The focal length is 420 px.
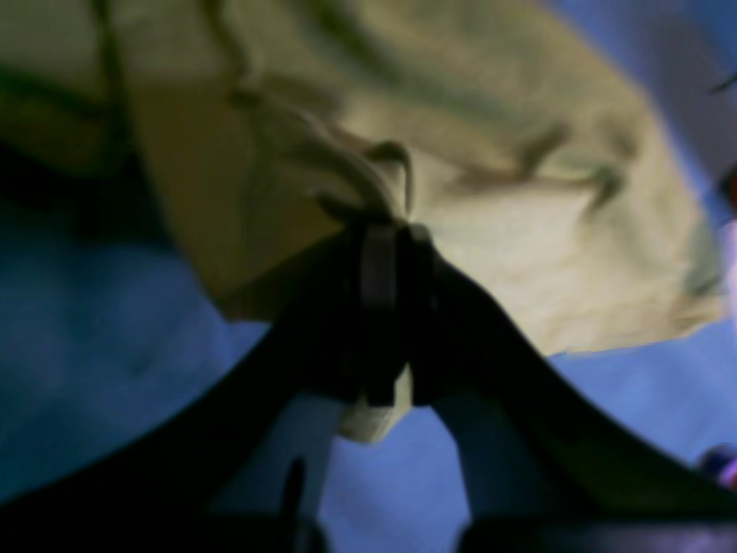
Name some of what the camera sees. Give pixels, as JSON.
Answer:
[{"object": "t-shirt", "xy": [487, 153]}]

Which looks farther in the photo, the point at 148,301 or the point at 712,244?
the point at 712,244

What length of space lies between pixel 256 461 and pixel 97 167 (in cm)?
18.2

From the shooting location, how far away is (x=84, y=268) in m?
0.191

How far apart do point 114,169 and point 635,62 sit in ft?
1.066

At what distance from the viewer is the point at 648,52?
282 mm

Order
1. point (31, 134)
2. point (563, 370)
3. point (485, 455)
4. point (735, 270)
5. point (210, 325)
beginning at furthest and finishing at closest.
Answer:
1. point (735, 270)
2. point (563, 370)
3. point (210, 325)
4. point (31, 134)
5. point (485, 455)

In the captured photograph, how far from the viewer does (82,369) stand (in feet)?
0.626

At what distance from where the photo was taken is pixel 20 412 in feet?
0.604

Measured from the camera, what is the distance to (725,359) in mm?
314

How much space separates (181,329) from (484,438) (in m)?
0.170

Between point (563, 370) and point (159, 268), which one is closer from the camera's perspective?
point (159, 268)

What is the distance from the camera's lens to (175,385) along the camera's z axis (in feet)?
0.659

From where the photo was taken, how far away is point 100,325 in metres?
0.193

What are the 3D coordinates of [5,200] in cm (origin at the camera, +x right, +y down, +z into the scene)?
(-14.9, -3.1, 18.2)

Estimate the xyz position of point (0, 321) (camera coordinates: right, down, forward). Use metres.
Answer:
(-0.151, 0.019, 0.182)

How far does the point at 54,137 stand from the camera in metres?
0.169
